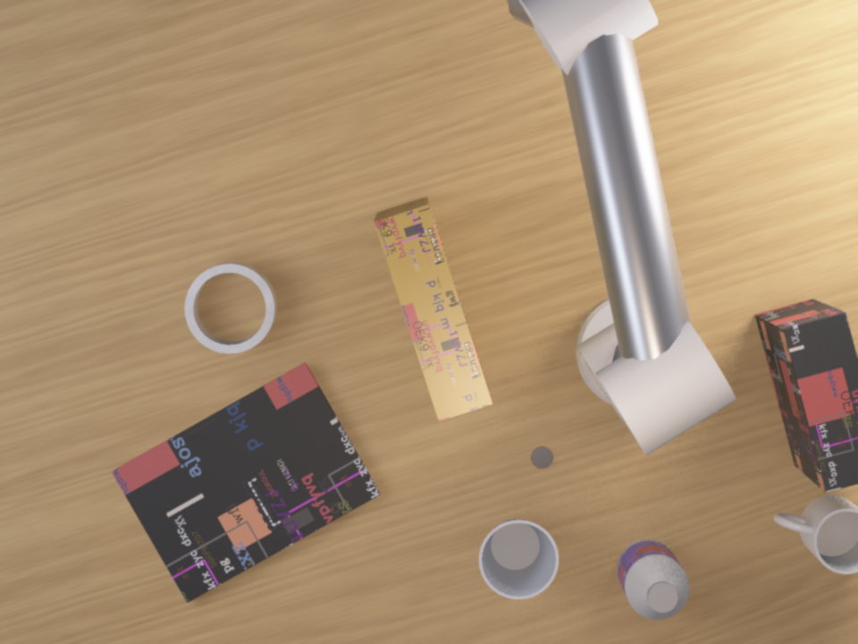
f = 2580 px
| distance from camera to the book at pixel (246, 482) | 9.0 feet. |
| viewer distance to the coin at pixel (542, 457) | 9.0 feet. |
| lens-to-surface at (649, 257) distance | 8.0 feet. |
| depth of the box at pixel (433, 309) | 8.0 feet. |
| spatial distance the book at pixel (246, 482) to the coin at pixel (542, 457) | 1.0 feet. |
